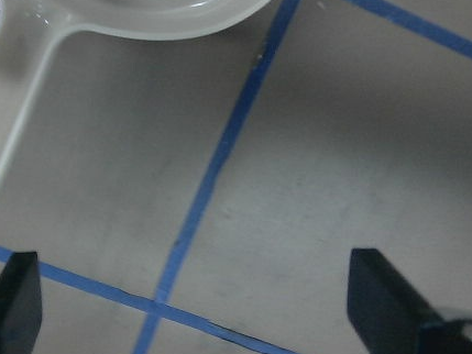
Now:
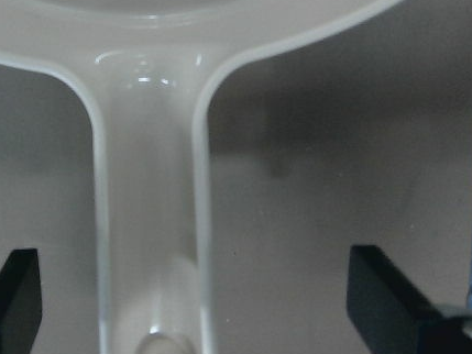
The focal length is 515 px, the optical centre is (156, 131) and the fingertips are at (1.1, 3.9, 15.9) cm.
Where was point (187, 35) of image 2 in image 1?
[70, 4]
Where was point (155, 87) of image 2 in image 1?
[40, 22]
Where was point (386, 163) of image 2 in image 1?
[158, 143]
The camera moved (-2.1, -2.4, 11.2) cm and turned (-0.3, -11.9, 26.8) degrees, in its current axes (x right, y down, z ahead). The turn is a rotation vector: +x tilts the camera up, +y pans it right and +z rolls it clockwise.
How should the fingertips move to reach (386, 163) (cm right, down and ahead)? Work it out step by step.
Match in image 1: (158, 143)
Lens distortion: small
With the camera's turn undone = (158, 143) rotated by (0.3, 11.9, -26.8) degrees = (267, 113)
Shift in x = 267 - 386 = -119 px
Pixels from centre = 267 - 156 = 111 px
Depth = (focal length * move right - pixels from centre * move ahead) / shift = (515 * (-2.1) - 111 * 11.2) / (-119) = (-1081.5 - 1243.2) / (-119) = -2324.7 / (-119) = 19.5 cm
Right of the camera = (x - centre x) * depth / focal length = (386 - 156) * 19.5 / 515 = 8.7 cm
Down from the camera = (y - centre y) * depth / focal length = (163 - 131) * 19.5 / 515 = 1.2 cm
From the fingertips = (right, down, depth) - fingertips = (8.7, 1.2, 19.5) - (1.1, 3.9, 15.9) = (7.6, -2.7, 3.6) cm
Is that point where the fingertips would close? no
